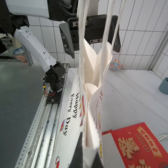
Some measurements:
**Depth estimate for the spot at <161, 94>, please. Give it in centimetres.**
56.2

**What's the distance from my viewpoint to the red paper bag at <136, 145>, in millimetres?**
341

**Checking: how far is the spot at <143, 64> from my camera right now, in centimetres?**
79.8

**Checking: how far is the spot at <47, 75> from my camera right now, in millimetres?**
459

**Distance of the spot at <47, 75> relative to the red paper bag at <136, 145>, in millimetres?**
461

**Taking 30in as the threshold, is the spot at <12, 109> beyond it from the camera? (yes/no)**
no

